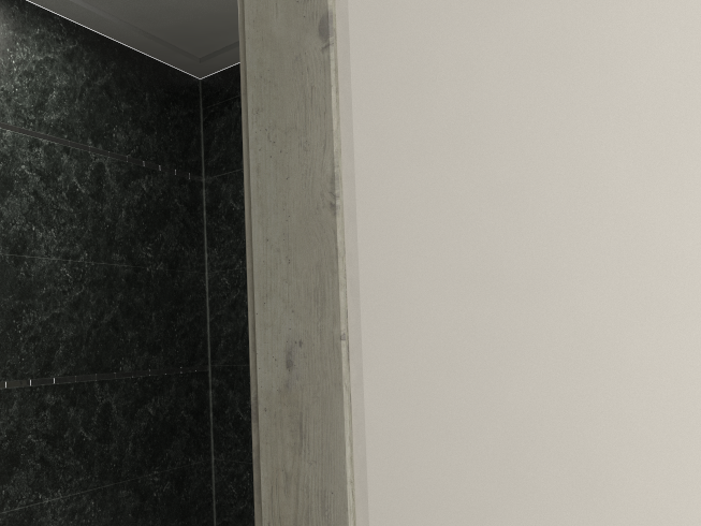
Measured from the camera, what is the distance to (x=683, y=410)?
4.41ft

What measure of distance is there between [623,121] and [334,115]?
0.48 m

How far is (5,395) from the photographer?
413cm

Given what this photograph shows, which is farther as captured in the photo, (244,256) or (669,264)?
(244,256)

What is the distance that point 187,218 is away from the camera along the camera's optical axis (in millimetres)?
5537

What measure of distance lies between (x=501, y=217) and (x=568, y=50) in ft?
0.91

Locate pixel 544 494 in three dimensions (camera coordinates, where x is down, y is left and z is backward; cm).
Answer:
(36, -30, -142)

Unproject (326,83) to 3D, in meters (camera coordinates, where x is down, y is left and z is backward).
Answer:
(-0.30, 0.04, -1.60)

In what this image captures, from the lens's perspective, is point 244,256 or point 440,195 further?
point 244,256

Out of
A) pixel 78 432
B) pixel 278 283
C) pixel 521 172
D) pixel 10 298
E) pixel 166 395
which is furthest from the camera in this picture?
pixel 166 395

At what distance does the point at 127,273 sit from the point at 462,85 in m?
3.73

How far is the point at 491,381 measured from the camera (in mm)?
1461

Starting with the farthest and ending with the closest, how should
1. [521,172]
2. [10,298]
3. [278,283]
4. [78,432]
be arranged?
[78,432]
[10,298]
[278,283]
[521,172]

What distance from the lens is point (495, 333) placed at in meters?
1.46

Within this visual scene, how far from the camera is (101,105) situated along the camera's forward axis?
4.89m

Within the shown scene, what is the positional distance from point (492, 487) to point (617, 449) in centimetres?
21

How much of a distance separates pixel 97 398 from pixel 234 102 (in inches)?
73.7

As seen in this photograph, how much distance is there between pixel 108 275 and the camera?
4.84 meters

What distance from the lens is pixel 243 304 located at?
5.39m

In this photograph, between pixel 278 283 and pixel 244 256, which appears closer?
pixel 278 283

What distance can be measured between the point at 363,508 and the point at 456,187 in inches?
21.5

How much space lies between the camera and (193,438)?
543 centimetres

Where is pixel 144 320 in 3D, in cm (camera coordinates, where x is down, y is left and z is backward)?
(31, 109, -508)
